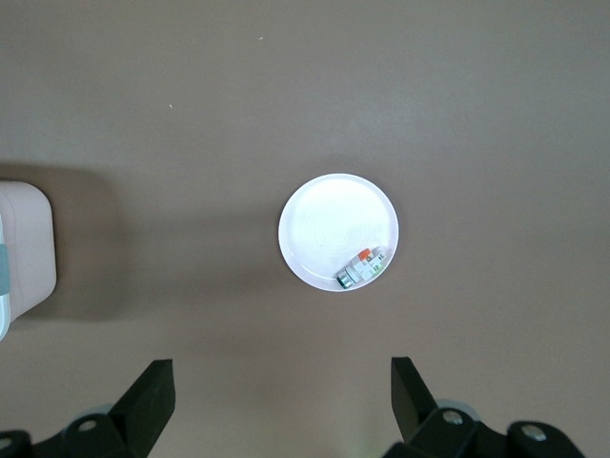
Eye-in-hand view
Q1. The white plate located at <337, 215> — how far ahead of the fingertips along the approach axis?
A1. 0.42 m

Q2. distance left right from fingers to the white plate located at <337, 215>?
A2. 0.06 m to the right

